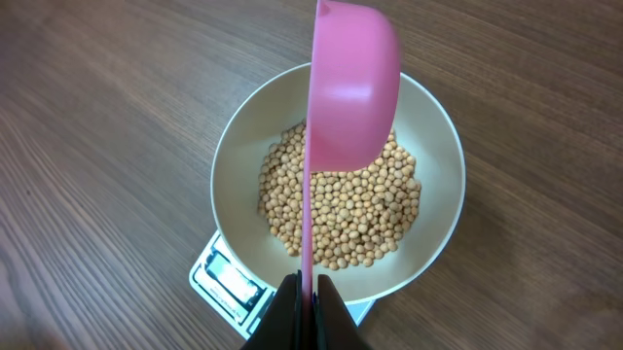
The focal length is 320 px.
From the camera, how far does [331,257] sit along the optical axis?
0.807 feet

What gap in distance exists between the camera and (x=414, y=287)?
26.9cm

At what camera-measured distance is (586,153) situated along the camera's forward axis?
0.881 feet

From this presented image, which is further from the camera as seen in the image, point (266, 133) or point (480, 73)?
point (480, 73)

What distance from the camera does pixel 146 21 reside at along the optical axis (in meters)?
0.432

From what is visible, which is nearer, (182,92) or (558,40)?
(558,40)

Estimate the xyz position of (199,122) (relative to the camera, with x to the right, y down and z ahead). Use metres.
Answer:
(-0.127, -0.061, 0.365)

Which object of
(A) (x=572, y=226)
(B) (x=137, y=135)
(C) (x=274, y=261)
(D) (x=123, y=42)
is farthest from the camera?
(D) (x=123, y=42)

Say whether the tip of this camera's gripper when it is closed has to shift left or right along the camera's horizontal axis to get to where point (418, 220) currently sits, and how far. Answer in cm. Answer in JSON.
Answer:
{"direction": "right", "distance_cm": 8.3}

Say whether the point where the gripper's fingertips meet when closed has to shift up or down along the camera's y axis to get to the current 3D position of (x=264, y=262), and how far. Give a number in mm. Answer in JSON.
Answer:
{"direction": "down", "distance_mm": 27}

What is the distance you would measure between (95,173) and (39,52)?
246 mm

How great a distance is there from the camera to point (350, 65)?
11.1 cm

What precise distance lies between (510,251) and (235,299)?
24.1 cm

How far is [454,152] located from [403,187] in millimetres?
58

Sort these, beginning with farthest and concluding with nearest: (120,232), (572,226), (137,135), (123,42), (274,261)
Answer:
(123,42)
(137,135)
(120,232)
(572,226)
(274,261)

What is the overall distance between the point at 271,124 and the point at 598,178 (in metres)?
0.277

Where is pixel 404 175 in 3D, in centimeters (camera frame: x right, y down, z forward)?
(7.5, 0.1, 24.7)

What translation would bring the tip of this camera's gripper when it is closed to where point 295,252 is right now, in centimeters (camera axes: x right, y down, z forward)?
(-1.0, 2.7, 15.4)

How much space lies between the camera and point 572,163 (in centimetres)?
26.9

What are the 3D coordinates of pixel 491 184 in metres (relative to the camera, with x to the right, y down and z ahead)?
(0.162, 0.009, 0.279)

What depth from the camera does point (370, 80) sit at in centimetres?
11.0

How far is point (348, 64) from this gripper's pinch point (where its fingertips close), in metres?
0.076

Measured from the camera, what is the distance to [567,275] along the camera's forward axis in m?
0.248

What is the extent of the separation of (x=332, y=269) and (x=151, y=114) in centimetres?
29.3

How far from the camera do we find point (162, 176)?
356 millimetres

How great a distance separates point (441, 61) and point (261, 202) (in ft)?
0.757
